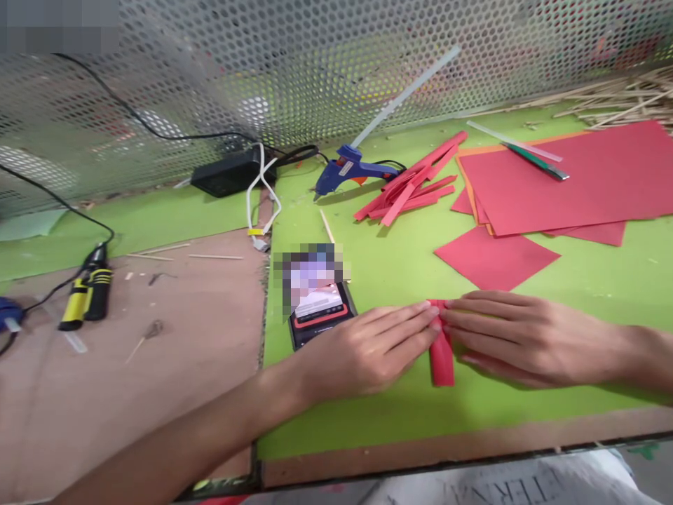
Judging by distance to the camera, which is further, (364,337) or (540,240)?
(540,240)

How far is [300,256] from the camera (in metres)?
0.335

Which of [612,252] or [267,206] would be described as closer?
[612,252]

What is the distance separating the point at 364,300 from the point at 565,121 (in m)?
0.517

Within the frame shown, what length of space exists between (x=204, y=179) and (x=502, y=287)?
52.1 cm

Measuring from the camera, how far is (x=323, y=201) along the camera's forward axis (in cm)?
38.0

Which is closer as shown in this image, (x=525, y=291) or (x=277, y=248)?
(x=525, y=291)

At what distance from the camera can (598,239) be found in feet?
0.630

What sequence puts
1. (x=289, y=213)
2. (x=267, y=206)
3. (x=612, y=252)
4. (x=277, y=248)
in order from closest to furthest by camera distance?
(x=612, y=252), (x=277, y=248), (x=289, y=213), (x=267, y=206)

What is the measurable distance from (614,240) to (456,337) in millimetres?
247

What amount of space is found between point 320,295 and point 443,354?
163mm

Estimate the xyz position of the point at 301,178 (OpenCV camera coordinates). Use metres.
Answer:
(-0.058, -0.178, 0.437)

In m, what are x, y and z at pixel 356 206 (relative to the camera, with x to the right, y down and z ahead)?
(0.034, -0.098, 0.361)

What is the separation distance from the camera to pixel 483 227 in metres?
0.257

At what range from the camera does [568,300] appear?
17.7 cm

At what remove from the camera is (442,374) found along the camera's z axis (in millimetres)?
192

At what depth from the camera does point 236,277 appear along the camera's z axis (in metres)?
0.384

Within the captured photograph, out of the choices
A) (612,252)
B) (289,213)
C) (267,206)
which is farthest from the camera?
(267,206)

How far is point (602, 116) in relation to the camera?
259 millimetres

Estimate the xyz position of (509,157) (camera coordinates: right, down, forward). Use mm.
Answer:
(269, -202, 294)

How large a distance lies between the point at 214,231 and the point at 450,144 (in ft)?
1.503

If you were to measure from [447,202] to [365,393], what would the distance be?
313 mm

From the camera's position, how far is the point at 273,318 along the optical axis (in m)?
0.307
